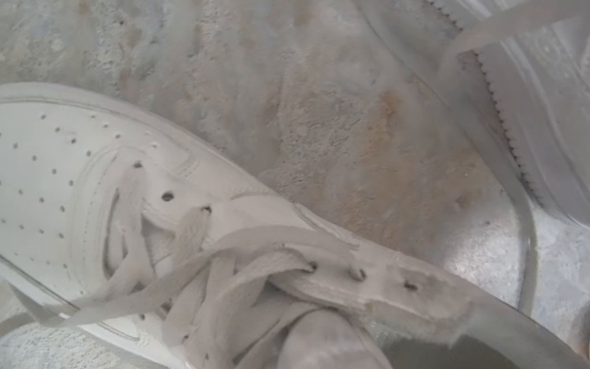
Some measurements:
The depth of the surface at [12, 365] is 189 millimeters.
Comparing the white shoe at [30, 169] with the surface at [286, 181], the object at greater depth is the surface at [286, 181].
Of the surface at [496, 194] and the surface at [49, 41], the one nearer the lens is the surface at [49, 41].
